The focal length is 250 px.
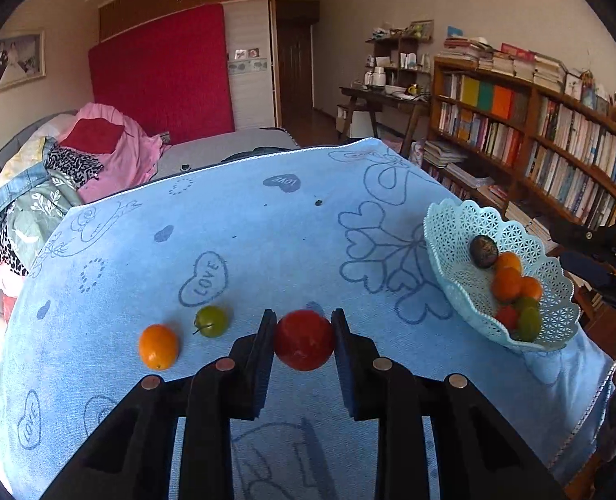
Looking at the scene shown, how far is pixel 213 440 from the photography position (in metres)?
0.044

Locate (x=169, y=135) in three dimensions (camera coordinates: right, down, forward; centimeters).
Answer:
(-162.0, -135.7, 242.2)

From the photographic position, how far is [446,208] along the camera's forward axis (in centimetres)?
26.4

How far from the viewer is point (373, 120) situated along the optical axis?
8.344 feet

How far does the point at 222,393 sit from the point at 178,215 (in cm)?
35.6

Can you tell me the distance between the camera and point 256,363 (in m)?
0.077

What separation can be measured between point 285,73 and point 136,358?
557.5cm

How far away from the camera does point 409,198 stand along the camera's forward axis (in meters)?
0.378

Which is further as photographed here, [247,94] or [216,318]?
[247,94]

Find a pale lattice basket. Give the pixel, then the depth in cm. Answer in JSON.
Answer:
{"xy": [449, 227], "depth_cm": 26.9}

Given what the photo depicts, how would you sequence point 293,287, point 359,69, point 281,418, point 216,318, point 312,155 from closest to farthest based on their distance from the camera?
point 281,418 < point 216,318 < point 293,287 < point 312,155 < point 359,69

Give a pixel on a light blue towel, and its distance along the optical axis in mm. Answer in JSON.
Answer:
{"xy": [245, 236], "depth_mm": 314}

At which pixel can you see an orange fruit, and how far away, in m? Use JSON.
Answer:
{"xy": [157, 347], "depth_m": 0.169}

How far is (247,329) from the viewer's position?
0.709ft

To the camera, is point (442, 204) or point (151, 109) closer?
point (442, 204)

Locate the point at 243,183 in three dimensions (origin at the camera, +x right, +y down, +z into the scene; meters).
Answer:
(-0.115, -0.119, 0.431)

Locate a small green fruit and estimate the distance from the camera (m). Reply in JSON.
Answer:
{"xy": [211, 321], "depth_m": 0.197}

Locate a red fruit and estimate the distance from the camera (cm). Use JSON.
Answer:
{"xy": [304, 340], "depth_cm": 9.9}

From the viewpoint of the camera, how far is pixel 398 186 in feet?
1.332

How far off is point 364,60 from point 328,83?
140.9 cm

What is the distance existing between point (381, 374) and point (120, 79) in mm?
3508

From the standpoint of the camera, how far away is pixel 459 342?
191 millimetres
